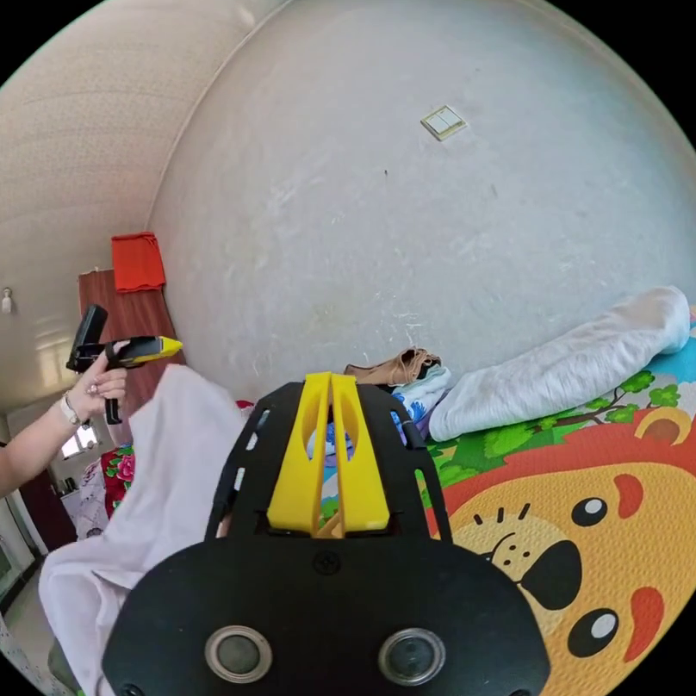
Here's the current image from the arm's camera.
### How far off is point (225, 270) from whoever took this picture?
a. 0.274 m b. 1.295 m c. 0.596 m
b

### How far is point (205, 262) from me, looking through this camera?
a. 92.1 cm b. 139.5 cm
b

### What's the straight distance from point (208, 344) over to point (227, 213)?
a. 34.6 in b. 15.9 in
a

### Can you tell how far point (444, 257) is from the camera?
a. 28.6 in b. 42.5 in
a

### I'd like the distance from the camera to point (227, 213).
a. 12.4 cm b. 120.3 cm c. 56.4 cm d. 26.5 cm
b

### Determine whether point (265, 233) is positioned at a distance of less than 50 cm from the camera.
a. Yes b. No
b

